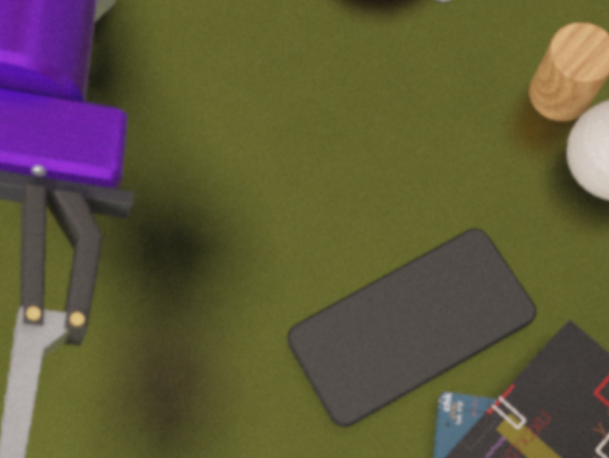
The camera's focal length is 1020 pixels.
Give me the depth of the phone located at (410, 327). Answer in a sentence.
I'd say 0.664 meters.
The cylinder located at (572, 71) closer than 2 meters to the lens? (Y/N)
Y
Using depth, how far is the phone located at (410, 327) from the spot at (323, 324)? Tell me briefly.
Around 0.056 meters, point to point.
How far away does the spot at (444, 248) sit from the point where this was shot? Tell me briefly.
0.683 meters, roughly.
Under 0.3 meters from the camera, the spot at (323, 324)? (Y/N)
N
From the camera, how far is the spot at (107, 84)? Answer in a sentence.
I'd estimate 0.727 meters.
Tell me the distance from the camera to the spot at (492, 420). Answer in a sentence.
It's about 0.626 meters away.
